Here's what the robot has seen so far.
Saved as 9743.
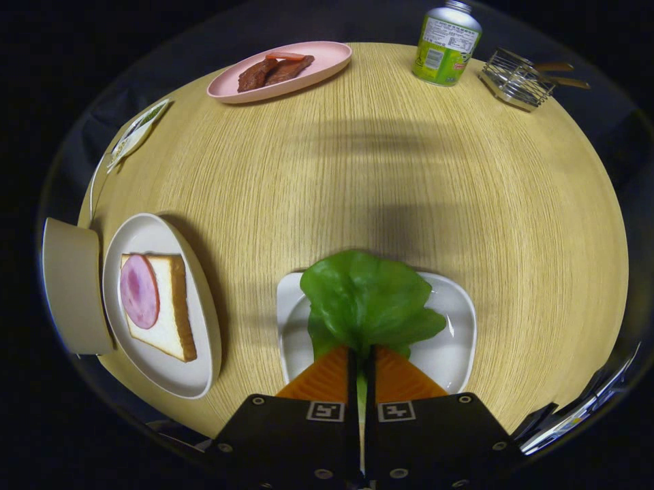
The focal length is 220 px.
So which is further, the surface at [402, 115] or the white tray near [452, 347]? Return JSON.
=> {"answer": "surface at [402, 115]"}
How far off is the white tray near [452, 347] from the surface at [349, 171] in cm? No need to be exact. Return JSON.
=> {"answer_cm": 18}
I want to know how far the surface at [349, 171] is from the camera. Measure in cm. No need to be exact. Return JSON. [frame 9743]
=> {"answer_cm": 18}
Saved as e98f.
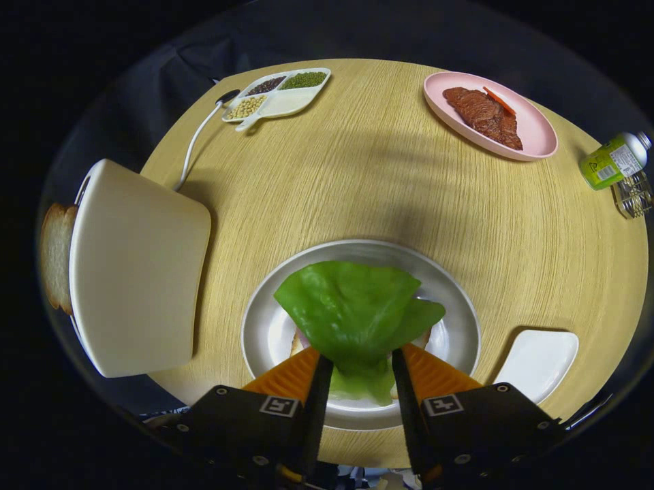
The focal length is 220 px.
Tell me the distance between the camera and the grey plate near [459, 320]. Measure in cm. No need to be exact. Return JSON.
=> {"answer_cm": 15}
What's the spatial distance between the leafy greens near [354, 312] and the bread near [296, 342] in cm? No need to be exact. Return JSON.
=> {"answer_cm": 9}
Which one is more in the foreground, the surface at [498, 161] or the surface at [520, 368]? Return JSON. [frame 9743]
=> {"answer": "surface at [520, 368]"}
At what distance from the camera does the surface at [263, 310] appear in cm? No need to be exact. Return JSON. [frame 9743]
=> {"answer_cm": 17}
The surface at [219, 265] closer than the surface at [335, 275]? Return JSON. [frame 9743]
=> {"answer": false}
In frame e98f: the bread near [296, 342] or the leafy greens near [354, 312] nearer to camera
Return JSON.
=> {"answer": "leafy greens"}
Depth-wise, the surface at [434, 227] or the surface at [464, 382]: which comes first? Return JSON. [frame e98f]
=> {"answer": "surface at [464, 382]"}
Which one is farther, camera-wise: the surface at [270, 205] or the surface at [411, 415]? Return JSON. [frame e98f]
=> {"answer": "surface at [270, 205]"}
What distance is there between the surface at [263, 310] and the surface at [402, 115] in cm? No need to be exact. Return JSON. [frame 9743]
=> {"answer_cm": 25}
